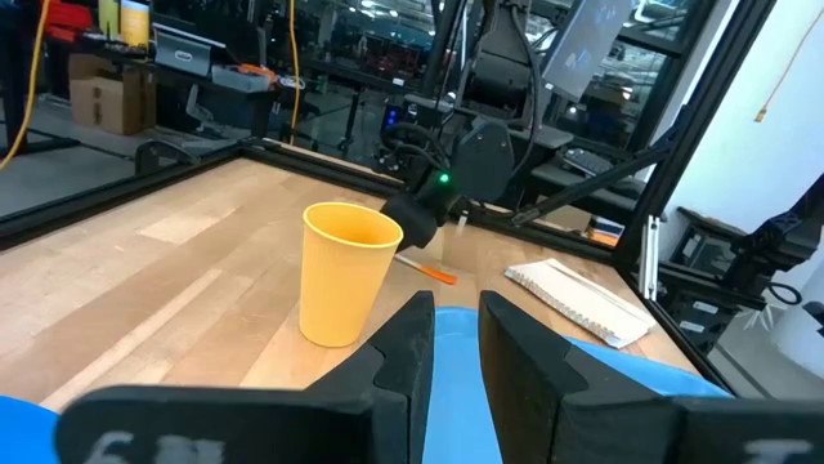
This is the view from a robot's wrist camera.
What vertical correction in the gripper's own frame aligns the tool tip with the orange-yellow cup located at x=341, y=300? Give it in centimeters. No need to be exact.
The gripper should go 11 centimeters down.

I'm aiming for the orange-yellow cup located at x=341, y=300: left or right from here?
For the orange-yellow cup located at x=341, y=300, it's left.

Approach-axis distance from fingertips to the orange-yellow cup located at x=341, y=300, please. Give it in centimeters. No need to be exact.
Close to 21 centimeters.

